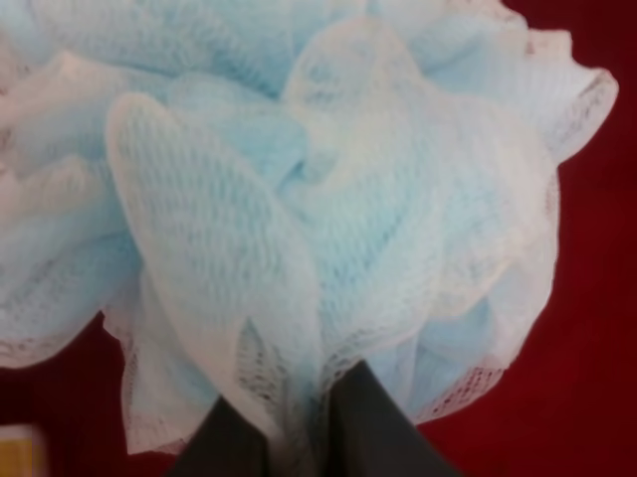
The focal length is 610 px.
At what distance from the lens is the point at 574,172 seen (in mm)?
267

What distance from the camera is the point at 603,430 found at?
9.53 inches

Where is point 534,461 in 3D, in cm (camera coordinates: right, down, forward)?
(8.2, 8.2, 23.9)

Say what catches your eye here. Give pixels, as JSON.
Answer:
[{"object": "pouf", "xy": [300, 190]}]

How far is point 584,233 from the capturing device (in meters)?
0.261

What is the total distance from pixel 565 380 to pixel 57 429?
0.201 metres

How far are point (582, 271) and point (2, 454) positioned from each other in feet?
0.790

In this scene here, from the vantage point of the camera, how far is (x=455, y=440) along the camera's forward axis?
0.793 feet

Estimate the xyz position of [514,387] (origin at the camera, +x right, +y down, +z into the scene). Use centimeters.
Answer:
(7.6, 5.4, 24.6)

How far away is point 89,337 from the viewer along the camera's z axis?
0.816ft

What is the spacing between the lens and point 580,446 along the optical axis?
241mm

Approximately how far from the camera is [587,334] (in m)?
0.251

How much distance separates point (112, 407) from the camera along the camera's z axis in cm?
24.2

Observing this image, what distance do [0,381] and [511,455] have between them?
0.202 metres

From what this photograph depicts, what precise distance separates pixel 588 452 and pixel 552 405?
0.021m
